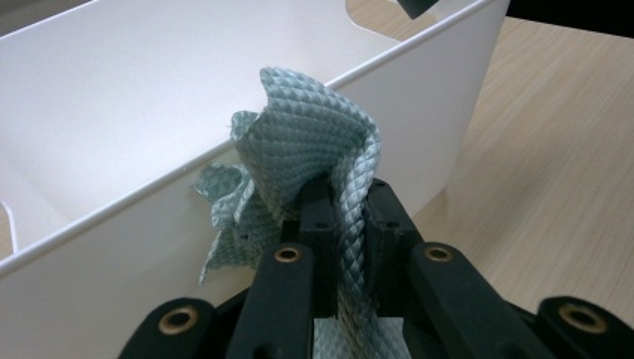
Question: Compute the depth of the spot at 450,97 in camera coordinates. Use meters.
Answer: 0.175 m.

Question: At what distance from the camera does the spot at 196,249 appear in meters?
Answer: 0.107 m.

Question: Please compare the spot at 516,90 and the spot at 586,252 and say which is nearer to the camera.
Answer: The spot at 586,252.

